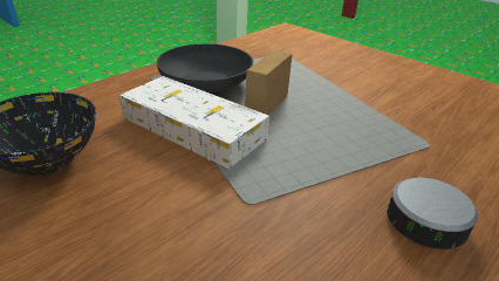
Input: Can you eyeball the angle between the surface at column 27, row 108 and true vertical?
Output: around 24°
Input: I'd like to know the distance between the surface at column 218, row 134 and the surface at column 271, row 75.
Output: around 14.4 cm
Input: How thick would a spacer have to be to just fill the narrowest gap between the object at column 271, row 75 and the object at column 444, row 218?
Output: around 23.2 cm
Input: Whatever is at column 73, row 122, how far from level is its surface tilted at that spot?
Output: around 53°
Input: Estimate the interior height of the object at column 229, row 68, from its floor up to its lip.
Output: around 4.1 cm
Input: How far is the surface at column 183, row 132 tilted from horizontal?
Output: around 90°
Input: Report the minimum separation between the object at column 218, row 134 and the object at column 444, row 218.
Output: around 19.0 cm
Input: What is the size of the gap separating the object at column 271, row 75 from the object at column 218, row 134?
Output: around 3.4 cm
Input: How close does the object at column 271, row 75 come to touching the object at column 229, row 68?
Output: around 3.2 cm
